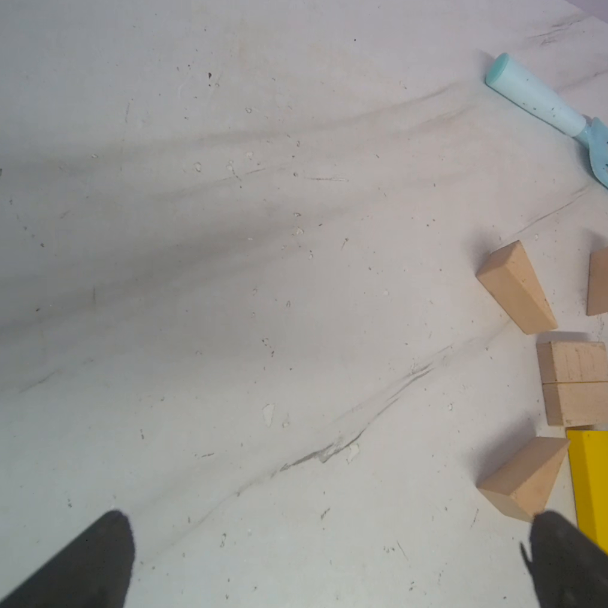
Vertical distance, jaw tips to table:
0.135 m
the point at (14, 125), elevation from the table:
0.000 m
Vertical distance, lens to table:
0.232 m
